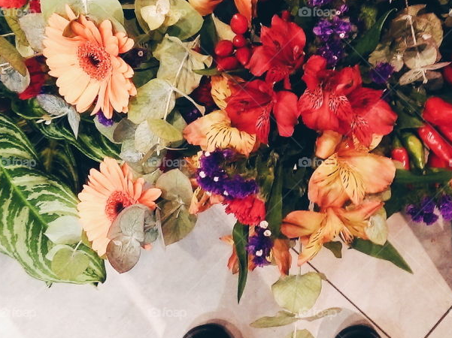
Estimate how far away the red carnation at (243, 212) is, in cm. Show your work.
Opposite edges: (225, 210), (265, 210)
True size ~ 4.5 cm
Size in the image = 265 - 225 = 40 px
Focal length ~ 610 px
Depth = focal length * true size / size in the image = 610 * 4.5 / 40 = 68.6 cm
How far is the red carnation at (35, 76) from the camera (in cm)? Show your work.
Opposite edges: (36, 57), (27, 99)
True size ~ 5.4 cm
Size in the image = sqrt((36 - 27)**2 + (99 - 57)**2) = 43 px
Depth = focal length * true size / size in the image = 610 * 5.4 / 43 = 76.6 cm
